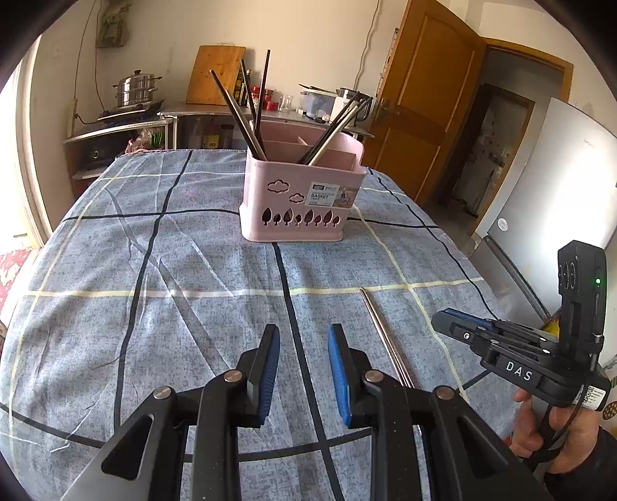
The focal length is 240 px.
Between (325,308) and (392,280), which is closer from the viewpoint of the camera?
(325,308)

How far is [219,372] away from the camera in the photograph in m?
0.175

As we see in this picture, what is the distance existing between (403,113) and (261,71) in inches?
38.31

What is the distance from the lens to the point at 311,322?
0.232 meters

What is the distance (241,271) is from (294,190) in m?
0.114

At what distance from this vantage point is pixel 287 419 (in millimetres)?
160

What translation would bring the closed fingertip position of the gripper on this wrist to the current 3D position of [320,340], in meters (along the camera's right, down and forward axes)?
(0.014, 0.033, 0.089)

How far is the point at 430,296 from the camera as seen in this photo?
30.1cm

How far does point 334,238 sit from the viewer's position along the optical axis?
346mm

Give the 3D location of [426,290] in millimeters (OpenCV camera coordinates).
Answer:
(174, 29, 309)

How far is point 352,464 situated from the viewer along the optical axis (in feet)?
0.455

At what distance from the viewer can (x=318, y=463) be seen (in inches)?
5.36

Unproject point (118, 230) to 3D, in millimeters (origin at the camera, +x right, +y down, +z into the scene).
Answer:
(-262, -55, 252)

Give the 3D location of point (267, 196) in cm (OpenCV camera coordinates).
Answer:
(-4.5, -8.6, 26.9)

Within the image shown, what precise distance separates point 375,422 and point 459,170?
3648 millimetres

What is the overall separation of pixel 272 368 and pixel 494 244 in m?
1.091

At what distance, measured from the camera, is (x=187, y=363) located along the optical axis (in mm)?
171

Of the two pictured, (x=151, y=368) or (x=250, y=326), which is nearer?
(x=151, y=368)

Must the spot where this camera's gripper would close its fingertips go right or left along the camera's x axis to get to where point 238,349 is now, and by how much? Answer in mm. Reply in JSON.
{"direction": "left", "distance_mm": 59}

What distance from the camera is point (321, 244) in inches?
12.91

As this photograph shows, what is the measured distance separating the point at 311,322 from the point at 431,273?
0.227 meters

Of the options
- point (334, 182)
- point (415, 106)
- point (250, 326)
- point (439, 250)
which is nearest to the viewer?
point (250, 326)

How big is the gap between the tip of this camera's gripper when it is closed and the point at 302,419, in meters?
0.090

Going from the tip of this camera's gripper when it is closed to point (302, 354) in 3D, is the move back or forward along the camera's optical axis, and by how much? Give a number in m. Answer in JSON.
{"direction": "forward", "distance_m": 0.075}

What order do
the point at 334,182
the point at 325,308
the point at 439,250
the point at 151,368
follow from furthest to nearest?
the point at 439,250 → the point at 334,182 → the point at 325,308 → the point at 151,368

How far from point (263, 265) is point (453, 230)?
2.828 metres

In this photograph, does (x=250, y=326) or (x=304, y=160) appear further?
(x=304, y=160)
